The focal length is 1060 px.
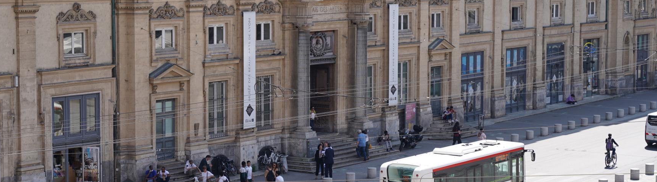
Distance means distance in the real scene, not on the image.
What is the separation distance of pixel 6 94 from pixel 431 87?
86.0 feet

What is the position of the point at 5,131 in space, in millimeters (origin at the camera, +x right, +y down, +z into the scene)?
(-11111, 1407, 36380)

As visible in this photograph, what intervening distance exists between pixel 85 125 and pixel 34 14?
4.82 meters

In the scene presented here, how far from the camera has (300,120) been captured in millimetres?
47117

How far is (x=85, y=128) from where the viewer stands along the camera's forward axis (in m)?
39.1

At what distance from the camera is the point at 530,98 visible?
6519cm

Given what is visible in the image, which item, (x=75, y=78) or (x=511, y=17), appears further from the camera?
(x=511, y=17)

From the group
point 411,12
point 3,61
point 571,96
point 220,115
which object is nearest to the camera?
point 3,61

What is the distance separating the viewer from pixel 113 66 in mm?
39837

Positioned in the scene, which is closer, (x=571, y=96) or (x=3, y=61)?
(x=3, y=61)

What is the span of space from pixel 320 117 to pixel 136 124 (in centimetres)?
1194

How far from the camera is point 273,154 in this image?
46.0 m

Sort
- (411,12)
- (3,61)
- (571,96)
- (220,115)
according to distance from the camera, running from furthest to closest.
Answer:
(571,96)
(411,12)
(220,115)
(3,61)

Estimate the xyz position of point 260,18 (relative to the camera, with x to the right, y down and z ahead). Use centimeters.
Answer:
(-292, -314, 4565)

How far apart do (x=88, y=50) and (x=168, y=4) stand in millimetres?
3938

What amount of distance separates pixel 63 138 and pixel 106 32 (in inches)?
168

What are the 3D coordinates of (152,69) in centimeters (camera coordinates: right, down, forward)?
(-684, -83, 4103)

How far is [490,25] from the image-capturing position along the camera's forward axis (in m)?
60.6

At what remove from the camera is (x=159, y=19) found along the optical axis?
1614 inches

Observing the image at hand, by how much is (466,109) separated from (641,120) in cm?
1053

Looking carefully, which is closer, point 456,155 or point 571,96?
point 456,155

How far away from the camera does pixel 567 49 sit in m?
67.8

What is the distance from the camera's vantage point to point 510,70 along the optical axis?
63.2 m
